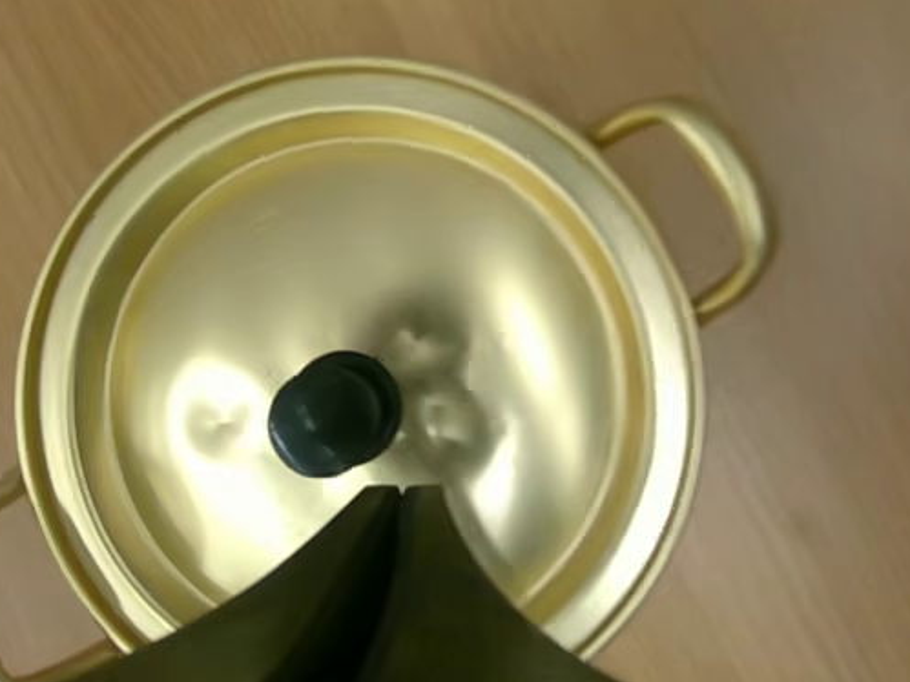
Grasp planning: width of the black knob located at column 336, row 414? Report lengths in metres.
Looks like 0.031 m.
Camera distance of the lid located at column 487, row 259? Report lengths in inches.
Estimated at 6.9 in.
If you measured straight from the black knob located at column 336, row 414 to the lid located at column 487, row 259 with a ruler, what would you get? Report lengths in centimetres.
5.5 cm
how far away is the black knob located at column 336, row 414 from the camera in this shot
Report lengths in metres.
Somewhere near 0.146 m.
